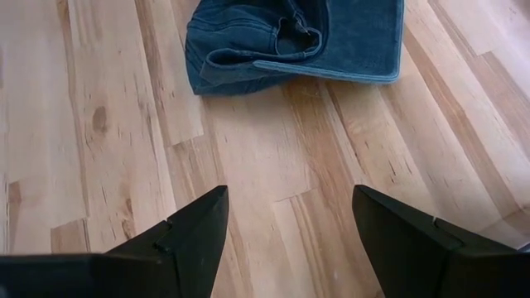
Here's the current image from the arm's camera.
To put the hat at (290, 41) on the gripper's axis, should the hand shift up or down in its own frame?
Up.

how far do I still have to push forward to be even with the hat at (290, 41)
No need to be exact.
Approx. 21 cm.

